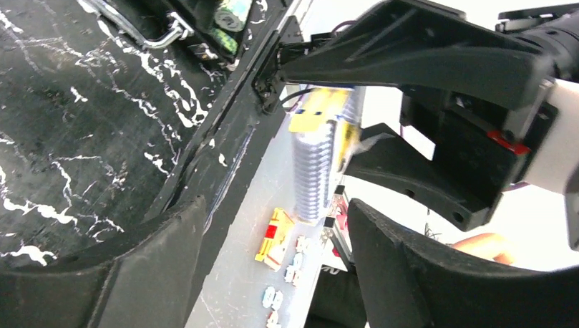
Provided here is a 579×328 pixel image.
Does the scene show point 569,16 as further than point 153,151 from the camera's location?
No

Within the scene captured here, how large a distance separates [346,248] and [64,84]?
36.70 inches

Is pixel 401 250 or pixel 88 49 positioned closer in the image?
pixel 401 250

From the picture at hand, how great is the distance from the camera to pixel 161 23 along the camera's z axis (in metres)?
0.33

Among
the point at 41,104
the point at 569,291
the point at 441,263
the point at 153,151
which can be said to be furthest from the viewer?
the point at 153,151

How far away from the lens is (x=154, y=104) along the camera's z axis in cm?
33.4

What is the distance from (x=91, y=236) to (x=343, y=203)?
29.51 inches

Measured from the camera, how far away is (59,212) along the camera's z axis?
0.842ft

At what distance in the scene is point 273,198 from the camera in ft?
1.95

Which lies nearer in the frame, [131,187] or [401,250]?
[401,250]

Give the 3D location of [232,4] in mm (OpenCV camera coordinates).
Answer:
(-69, -194, 372)

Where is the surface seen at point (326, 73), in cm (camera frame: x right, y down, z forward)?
(2.0, -4.9, 16.8)

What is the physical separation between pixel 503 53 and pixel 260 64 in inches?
16.81

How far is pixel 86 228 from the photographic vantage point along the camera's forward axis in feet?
0.92

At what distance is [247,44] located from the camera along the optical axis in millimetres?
475

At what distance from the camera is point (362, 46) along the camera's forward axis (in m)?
0.18

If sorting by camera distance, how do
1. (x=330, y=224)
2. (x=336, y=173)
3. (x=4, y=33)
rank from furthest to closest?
(x=330, y=224) > (x=4, y=33) > (x=336, y=173)

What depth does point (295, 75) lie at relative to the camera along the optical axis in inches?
6.91

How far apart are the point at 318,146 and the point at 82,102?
9.35 inches

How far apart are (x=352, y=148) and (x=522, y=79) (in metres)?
0.10

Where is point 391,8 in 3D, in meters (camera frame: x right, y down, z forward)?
(0.059, -0.089, 0.179)

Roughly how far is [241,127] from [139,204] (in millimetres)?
205

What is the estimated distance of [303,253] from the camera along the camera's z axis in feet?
2.44
